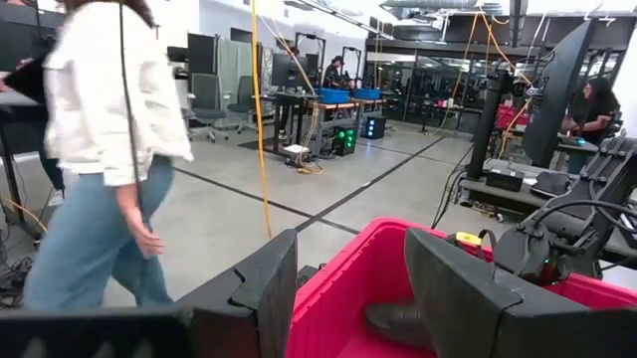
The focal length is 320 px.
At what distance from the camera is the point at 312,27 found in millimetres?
5567

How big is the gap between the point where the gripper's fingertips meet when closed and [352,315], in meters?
0.492

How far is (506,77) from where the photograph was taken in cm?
107.3

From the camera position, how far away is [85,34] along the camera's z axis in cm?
87.1

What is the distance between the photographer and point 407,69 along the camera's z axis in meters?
5.954

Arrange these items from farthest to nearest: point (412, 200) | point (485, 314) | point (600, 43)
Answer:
1. point (600, 43)
2. point (412, 200)
3. point (485, 314)

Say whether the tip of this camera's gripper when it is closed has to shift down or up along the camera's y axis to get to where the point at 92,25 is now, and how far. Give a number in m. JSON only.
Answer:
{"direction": "up", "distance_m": 0.452}

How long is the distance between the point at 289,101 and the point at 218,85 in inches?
59.16

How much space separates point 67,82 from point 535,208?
4.741 feet

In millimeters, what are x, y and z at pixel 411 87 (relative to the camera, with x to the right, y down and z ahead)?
(1697, -1788, 6028)

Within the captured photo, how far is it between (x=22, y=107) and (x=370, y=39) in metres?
5.261

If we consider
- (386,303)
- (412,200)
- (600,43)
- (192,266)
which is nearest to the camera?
(386,303)

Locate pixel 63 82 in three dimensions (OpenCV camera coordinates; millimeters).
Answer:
(-712, -277, 880)

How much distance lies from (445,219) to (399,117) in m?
3.571

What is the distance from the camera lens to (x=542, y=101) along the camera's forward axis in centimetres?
110.9

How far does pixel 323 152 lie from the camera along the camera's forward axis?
4.877 metres

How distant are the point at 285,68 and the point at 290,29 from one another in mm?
1718

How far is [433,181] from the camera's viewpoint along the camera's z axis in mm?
4260

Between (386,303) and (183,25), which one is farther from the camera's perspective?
(183,25)

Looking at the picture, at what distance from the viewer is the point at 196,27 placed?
5.493 metres

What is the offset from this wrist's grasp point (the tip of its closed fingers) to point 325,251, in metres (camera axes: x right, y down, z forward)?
(0.027, 0.506, 2.351)

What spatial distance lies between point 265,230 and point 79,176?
1.780 meters

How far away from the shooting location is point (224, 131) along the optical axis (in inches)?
211.38

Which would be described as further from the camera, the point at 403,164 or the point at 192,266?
the point at 403,164

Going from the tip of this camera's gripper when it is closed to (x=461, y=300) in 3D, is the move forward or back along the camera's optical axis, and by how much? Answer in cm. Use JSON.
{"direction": "back", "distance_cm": 3.9}

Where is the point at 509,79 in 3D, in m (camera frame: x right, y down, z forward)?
(0.639, -0.351, 1.085)

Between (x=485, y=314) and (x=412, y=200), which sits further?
(x=412, y=200)
